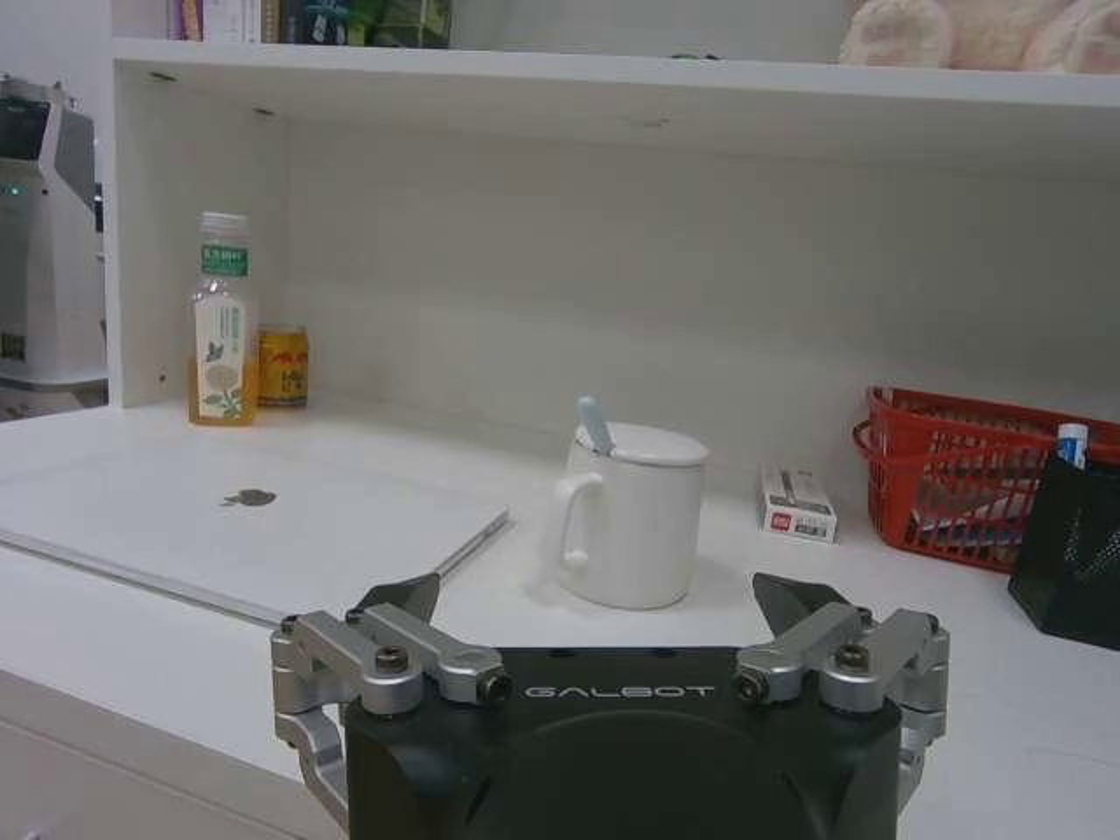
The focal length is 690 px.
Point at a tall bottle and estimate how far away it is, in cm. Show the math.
Pixel: (223, 363)
Edges: (220, 423), (230, 215)
Size in the image = √((230 − 220)² + (423 − 215)²) = 208 px
Physical size ≈ 20.0 cm
Depth = focal length × physical size ÷ size in the image = 690 × 20.0 ÷ 208 = 66.3 cm
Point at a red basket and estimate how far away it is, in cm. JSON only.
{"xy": [954, 464], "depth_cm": 52.7}
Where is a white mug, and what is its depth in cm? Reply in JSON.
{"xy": [623, 517], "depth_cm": 39.9}
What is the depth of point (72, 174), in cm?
252.4
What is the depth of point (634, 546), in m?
0.402
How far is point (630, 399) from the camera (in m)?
0.779
